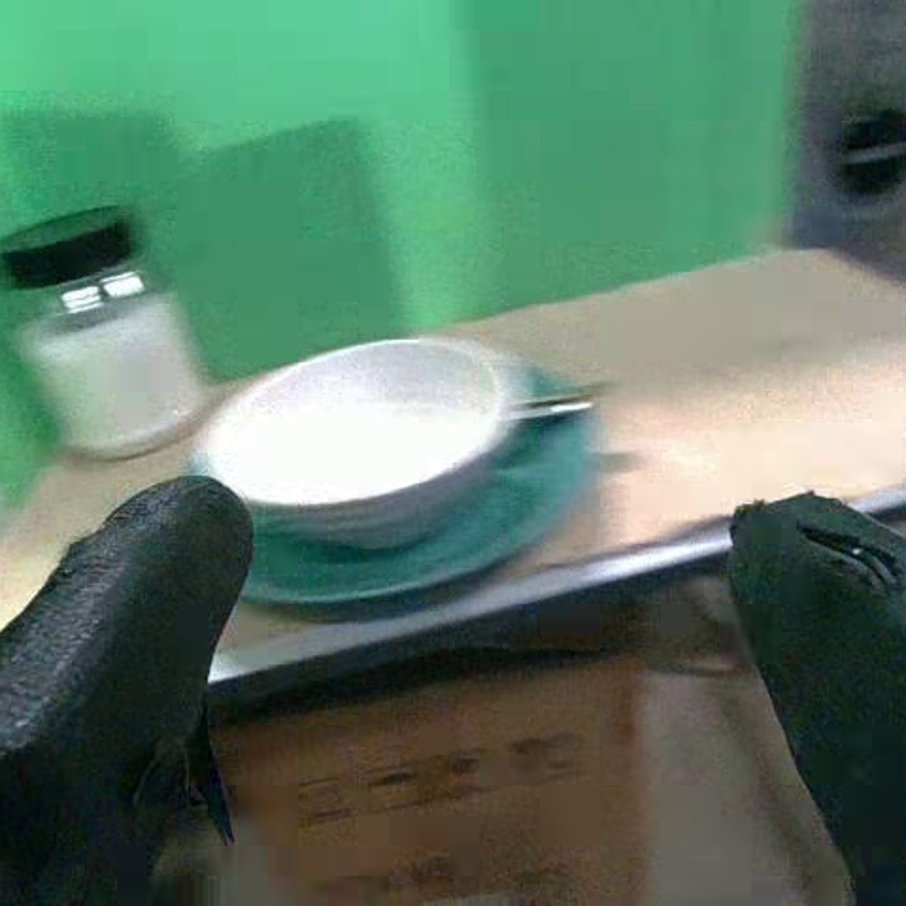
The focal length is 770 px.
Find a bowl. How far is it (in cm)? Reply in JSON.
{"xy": [357, 444], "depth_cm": 44.2}
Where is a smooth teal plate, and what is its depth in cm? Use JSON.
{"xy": [542, 476], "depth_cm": 39.0}
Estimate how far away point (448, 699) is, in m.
0.571
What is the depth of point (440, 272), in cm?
61.6
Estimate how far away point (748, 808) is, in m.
0.892
